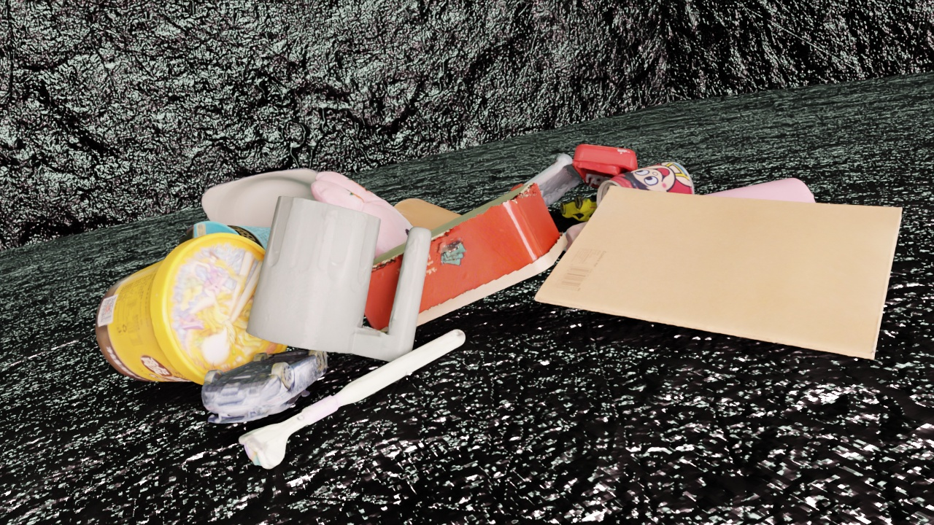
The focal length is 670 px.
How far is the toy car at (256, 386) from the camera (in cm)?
46.6
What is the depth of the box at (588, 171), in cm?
88.7
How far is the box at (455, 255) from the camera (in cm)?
55.2
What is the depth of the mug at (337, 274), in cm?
49.9
